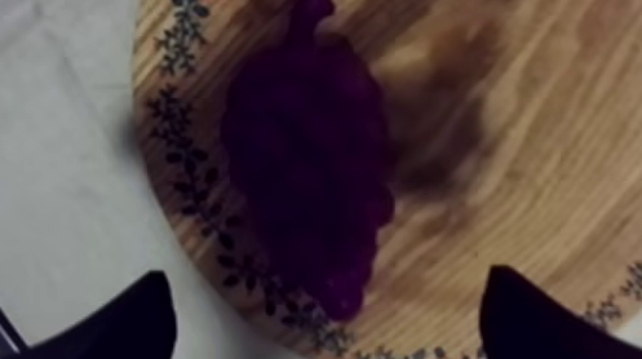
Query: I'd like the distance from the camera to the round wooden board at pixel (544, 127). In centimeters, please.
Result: 21.4cm.
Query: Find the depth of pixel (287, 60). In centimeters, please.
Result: Somewhere near 17.3cm.
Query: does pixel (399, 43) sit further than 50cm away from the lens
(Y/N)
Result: N
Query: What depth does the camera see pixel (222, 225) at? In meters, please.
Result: 0.222m, roughly.
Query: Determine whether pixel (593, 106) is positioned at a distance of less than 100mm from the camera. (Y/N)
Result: N
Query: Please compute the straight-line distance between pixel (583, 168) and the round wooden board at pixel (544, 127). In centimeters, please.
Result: My estimate is 3.0cm.
